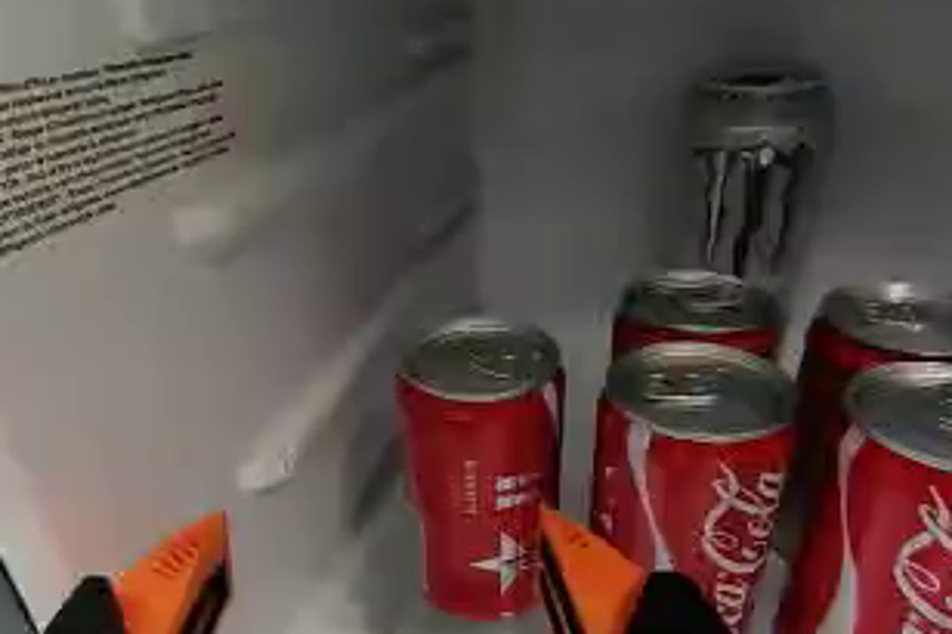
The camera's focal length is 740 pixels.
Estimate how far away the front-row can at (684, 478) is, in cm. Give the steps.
Actual size ≈ 4.6 cm
Edge pixels: (616, 464), (780, 498)
Apparent size = √((780 - 616)² + (498 - 464)²) = 167 px
Distance from the camera = focal length · actual size / apparent size = 740 · 4.6 / 167 = 20.4 cm
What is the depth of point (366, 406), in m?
0.318
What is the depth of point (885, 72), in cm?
34.0
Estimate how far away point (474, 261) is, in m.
0.448
